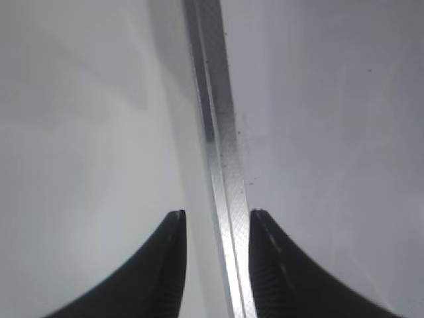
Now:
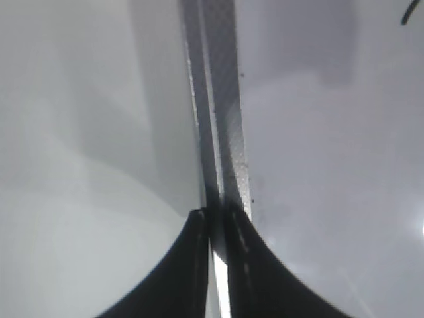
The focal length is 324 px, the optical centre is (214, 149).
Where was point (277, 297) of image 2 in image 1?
on the gripper
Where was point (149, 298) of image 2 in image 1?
on the gripper
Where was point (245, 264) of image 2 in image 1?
on the gripper
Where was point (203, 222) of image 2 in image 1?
on the gripper
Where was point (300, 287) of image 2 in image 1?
on the gripper
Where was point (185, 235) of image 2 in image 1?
on the gripper
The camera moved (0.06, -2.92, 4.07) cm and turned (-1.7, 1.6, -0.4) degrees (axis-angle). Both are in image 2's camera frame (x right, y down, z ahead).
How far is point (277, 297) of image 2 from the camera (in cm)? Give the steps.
In image 1: it moves with the camera, so can't triangulate
Depth by eye ≈ 6.8 cm
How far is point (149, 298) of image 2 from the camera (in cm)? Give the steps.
In image 1: it moves with the camera, so can't triangulate
Depth by eye ≈ 6.7 cm
